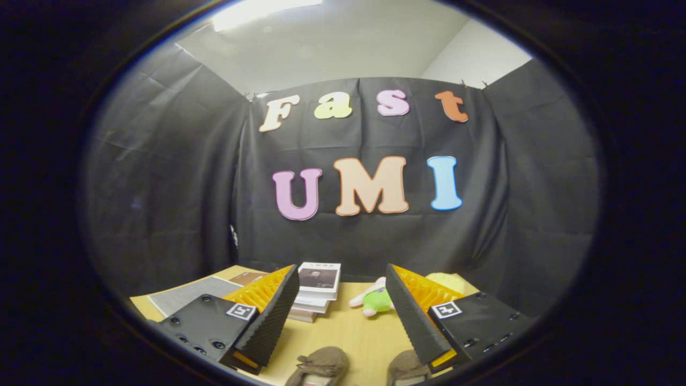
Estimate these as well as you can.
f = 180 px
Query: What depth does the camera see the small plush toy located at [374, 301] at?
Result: About 17.3 in.
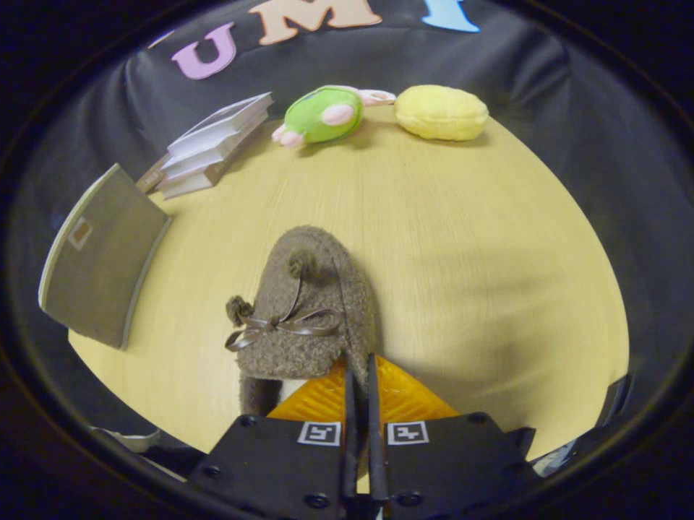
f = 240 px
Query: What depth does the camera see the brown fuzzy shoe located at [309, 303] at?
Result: About 5.6 in.
